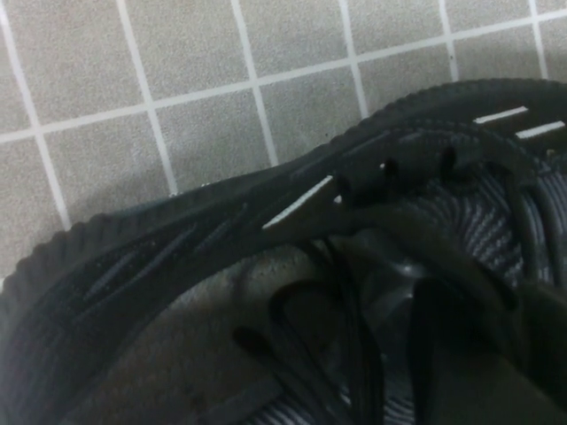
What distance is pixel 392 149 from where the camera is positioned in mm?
169

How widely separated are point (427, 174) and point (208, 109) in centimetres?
8.2

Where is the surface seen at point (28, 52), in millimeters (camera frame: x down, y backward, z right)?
(-57, -184, -85)

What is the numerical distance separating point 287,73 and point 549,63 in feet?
0.362

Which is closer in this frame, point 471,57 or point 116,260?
point 116,260

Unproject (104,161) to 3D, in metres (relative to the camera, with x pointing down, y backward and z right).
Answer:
(-0.021, -0.191, -0.061)

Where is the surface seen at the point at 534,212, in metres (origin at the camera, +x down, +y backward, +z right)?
(-0.002, -0.181, 0.087)

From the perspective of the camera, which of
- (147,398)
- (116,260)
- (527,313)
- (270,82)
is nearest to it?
(527,313)

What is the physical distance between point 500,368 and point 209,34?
0.155 metres

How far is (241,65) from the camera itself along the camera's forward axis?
7.79 inches

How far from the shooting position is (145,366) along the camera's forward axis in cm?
17.8

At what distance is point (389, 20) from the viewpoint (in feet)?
0.679

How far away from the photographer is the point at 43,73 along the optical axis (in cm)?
18.6

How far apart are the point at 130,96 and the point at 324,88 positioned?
0.236ft

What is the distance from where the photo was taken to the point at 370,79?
0.680ft

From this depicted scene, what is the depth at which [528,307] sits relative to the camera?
10.4 cm

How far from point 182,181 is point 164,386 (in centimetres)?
7.2

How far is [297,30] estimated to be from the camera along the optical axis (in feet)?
0.659

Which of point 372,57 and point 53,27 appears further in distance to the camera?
point 372,57

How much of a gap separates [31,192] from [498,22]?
7.48 inches

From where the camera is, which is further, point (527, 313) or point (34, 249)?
point (34, 249)

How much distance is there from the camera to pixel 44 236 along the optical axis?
0.622 ft

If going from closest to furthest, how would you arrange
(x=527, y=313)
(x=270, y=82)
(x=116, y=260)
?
(x=527, y=313) < (x=116, y=260) < (x=270, y=82)
